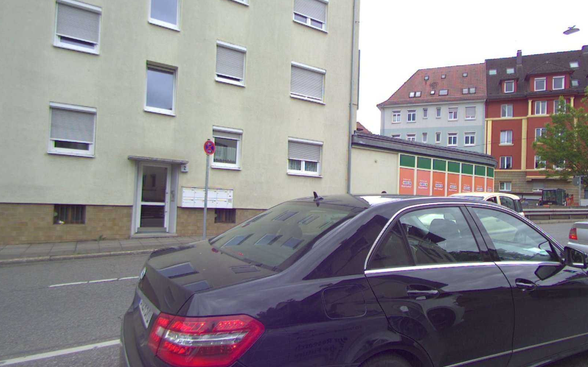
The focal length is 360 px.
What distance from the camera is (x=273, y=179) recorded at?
13.9m

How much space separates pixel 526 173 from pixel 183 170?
45.6 m

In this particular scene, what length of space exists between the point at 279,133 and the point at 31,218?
7.99m

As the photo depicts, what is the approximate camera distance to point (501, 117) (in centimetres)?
4621

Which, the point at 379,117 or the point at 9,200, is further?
the point at 379,117

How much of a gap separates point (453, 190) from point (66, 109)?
683 inches

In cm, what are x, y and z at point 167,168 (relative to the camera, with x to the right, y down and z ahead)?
(-419, -48, 1244)

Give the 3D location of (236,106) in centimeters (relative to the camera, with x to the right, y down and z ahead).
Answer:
(-202, -263, 1319)

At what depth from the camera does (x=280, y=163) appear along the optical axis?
14.0 meters

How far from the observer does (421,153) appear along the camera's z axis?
17828 mm

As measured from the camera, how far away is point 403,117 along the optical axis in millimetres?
51567

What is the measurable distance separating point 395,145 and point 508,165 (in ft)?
121

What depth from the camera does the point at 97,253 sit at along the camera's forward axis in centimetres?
907

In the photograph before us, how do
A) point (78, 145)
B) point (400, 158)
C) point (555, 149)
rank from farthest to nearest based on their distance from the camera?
point (555, 149) > point (400, 158) > point (78, 145)

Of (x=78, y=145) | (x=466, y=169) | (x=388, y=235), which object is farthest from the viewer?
(x=466, y=169)

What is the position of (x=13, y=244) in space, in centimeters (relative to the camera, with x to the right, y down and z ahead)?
(-723, 152, 984)

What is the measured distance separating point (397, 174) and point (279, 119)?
6.56 metres

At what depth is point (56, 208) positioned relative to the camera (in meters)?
10.8

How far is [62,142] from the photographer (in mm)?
10956

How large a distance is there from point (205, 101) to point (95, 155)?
3.76m

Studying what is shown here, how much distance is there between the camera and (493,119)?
153 feet

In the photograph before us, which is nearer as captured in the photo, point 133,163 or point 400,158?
point 133,163

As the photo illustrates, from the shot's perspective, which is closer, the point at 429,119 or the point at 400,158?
the point at 400,158
